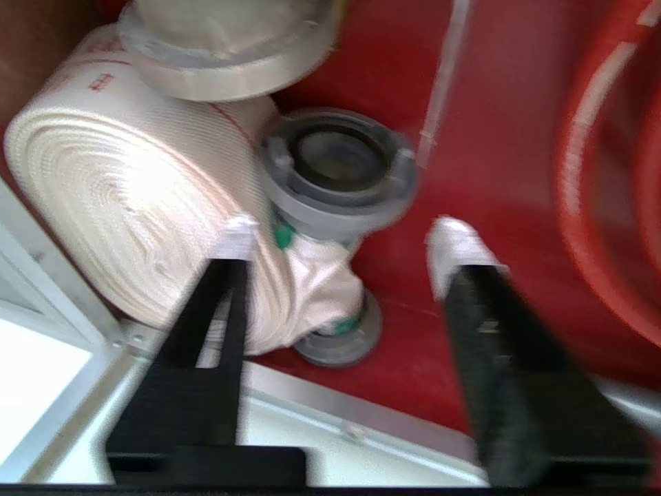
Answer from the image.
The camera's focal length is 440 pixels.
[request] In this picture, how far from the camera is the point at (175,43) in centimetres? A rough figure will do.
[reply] The depth at the point at (175,43) is 20 cm.
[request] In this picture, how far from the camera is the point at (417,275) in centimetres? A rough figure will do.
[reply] The depth at the point at (417,275) is 48 cm.
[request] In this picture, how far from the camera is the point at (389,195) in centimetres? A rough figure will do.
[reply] The depth at the point at (389,195) is 30 cm.
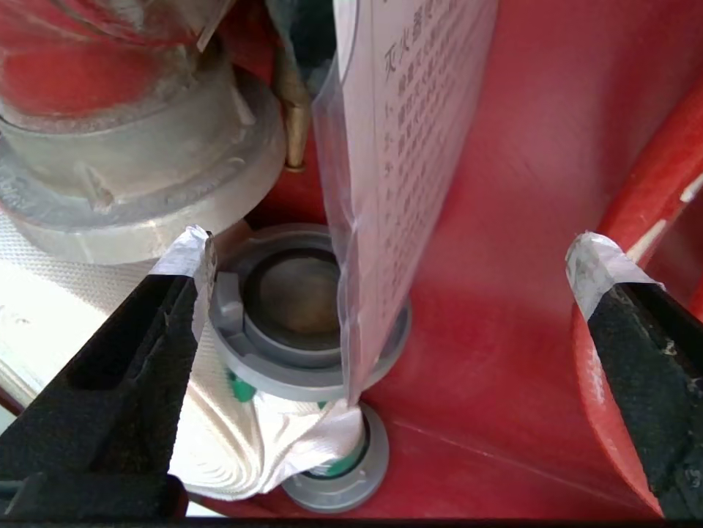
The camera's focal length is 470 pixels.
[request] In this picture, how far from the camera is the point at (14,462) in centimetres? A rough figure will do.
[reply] The depth at the point at (14,462) is 7 cm.
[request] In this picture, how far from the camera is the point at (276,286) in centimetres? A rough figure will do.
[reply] The depth at the point at (276,286) is 26 cm.
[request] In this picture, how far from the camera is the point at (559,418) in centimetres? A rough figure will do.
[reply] The depth at the point at (559,418) is 36 cm.
